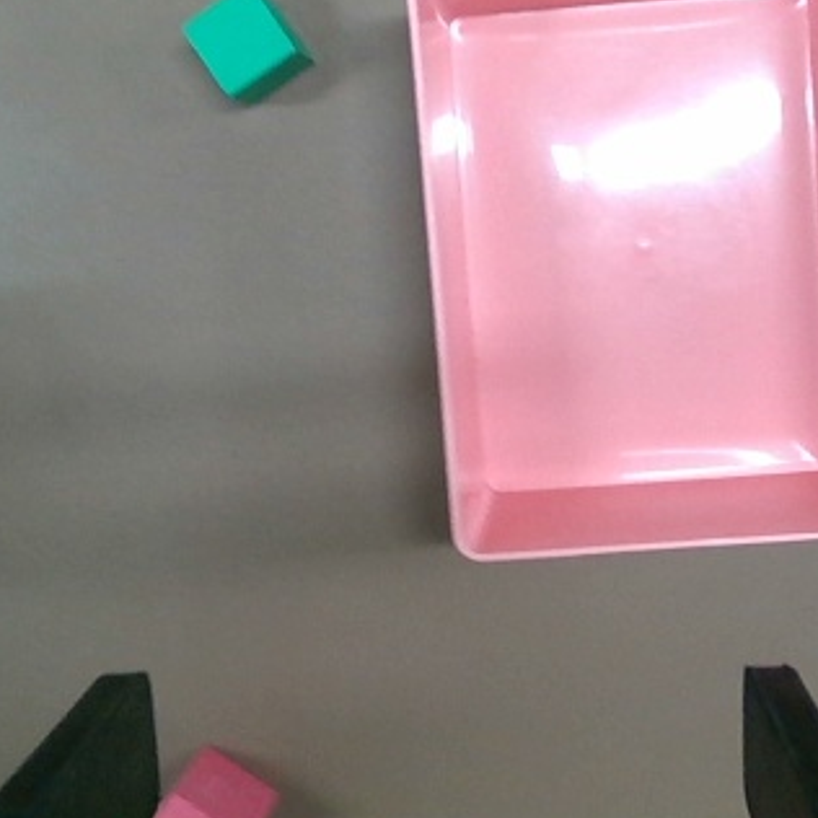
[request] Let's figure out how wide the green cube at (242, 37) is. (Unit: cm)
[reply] About 5.1cm
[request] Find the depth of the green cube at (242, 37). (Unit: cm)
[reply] About 57.2cm
